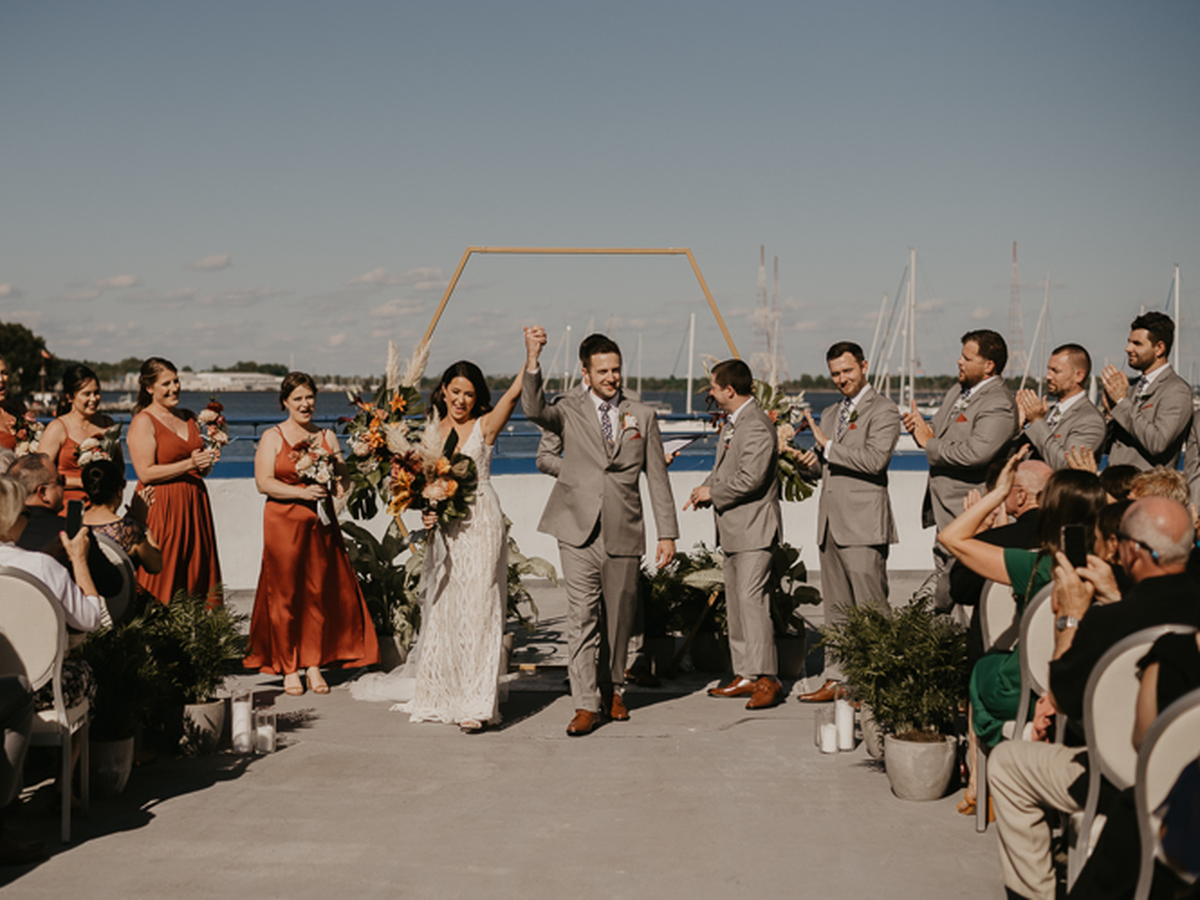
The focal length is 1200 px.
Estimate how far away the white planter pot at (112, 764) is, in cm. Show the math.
Opposite edges: (112, 740), (112, 797)
Physical size ≈ 24.7 cm
Size in pixels = 797 − 740 = 57 px
Distance from the camera = focal length × physical size ÷ size in pixels = 1200 × 24.7 ÷ 57 = 520.0 cm
